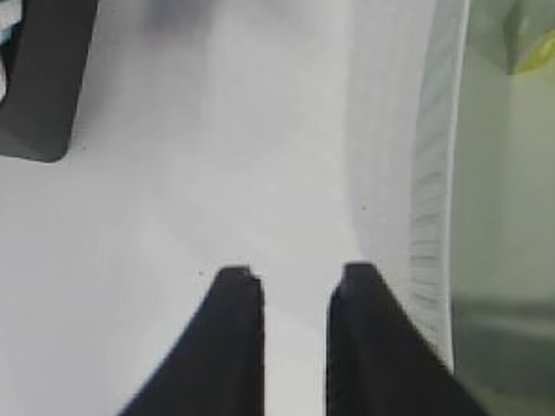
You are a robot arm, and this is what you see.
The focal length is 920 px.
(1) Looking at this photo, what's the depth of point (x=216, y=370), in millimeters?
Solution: 91 millimeters
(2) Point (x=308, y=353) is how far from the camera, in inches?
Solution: 12.8 inches
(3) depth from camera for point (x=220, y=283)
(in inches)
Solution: 4.3 inches
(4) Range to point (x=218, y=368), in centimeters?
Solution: 9.2 centimeters
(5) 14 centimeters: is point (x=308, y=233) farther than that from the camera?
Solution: Yes
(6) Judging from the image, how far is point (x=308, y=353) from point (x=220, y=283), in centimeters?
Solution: 22.0 centimeters
